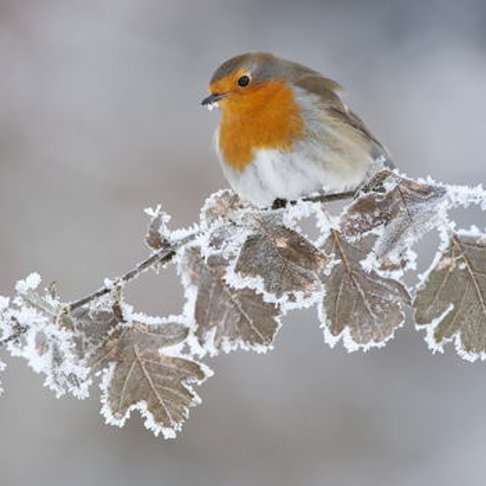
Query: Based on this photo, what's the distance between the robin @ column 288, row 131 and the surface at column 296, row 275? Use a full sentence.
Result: As the crow flies, the robin @ column 288, row 131 to the surface at column 296, row 275 is 16.6 centimeters.
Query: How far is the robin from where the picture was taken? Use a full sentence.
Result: The robin lies at roughly 35.6 centimeters from the camera.
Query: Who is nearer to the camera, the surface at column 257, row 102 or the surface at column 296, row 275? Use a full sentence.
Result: For the surface at column 257, row 102 versus the surface at column 296, row 275, closer to the camera is the surface at column 296, row 275.
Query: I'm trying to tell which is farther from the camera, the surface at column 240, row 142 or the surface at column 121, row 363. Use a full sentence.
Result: From the camera's viewpoint, the farther of the surface at column 240, row 142 and the surface at column 121, row 363 is the surface at column 240, row 142.
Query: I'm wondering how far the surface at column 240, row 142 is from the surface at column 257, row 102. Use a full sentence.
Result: The real-world distance between the surface at column 257, row 102 and the surface at column 240, row 142 is approximately 2.6 centimeters.
